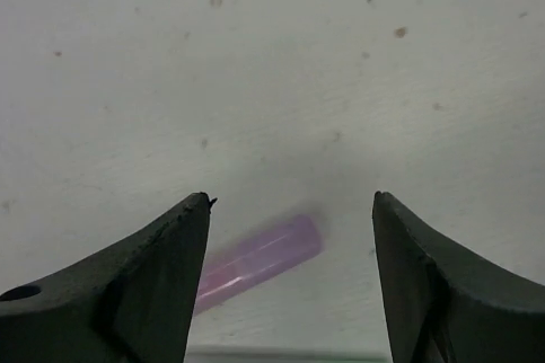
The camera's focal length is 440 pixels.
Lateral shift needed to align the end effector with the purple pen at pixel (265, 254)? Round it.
2 centimeters to the left to line up with the purple pen at pixel (265, 254).

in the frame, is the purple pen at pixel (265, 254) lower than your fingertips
Yes.

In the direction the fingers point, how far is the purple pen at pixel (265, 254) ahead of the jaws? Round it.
Around 3 centimeters forward.

